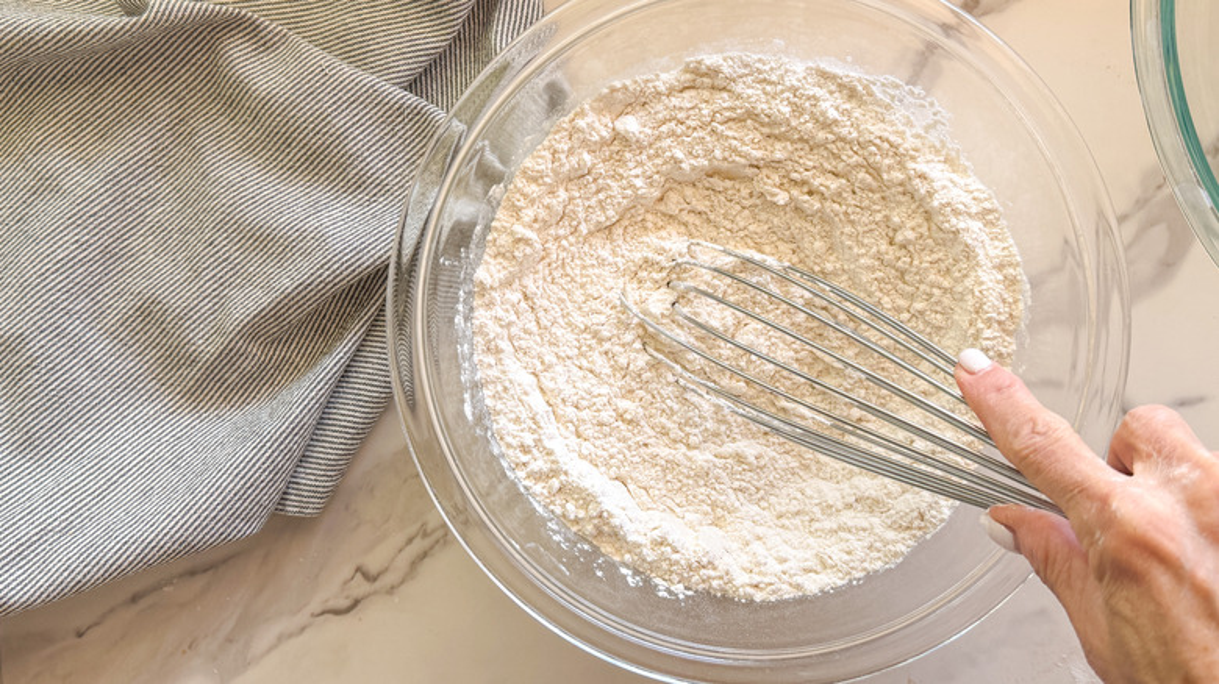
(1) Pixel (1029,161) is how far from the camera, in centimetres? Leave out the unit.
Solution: 39.1
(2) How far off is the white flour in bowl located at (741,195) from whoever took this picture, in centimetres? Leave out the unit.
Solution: 40.8
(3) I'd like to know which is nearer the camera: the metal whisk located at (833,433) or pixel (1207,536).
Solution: pixel (1207,536)
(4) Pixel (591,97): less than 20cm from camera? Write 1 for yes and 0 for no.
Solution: 0
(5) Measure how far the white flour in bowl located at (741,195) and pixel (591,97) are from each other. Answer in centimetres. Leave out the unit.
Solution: 6.6
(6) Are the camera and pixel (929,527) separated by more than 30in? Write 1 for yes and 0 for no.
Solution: 0
